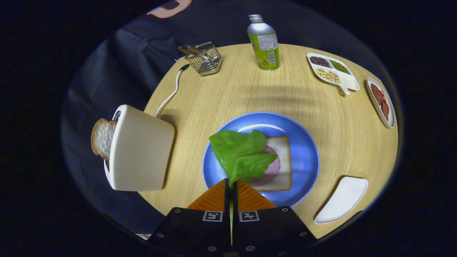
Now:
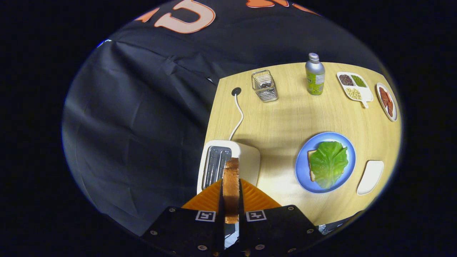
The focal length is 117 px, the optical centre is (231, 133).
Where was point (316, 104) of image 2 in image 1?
[263, 78]
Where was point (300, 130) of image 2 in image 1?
[228, 107]
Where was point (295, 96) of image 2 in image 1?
[239, 70]
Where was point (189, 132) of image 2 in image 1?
hidden
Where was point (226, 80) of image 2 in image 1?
[183, 58]
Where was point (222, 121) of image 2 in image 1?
[159, 96]
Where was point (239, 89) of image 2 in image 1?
[187, 66]
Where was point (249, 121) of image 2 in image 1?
[179, 96]
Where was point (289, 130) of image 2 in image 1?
[215, 106]
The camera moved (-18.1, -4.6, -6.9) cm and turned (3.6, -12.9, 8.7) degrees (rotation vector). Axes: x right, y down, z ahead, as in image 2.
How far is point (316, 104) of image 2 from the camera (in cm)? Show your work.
Match in image 1: (263, 78)
Lens distortion: too large to triangulate
Depth ≈ 32.5 cm
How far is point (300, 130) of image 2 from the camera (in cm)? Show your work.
Match in image 1: (228, 107)
Lens distortion: too large to triangulate
Depth ≈ 34.2 cm
